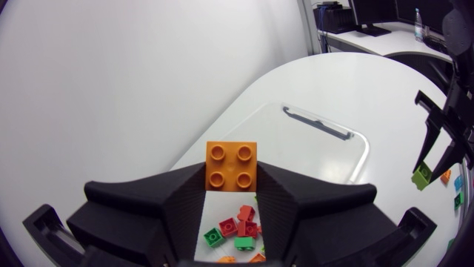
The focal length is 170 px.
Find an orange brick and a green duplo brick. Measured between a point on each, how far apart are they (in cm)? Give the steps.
Orange brick: at (231, 156), depth ≈ 9.9 cm
Green duplo brick: at (244, 243), depth ≈ 23.2 cm
Offset in the image plane ≈ 19.1 cm
Depth offset = 23.2 - 9.9 = 13.3 cm
Straight-line distance = √(offset in the image plane² + depth offset²) = √(19.1² + 13.3²) = 23.3 cm
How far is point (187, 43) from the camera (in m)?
0.488
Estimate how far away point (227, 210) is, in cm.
26.9
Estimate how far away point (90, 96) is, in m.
0.302
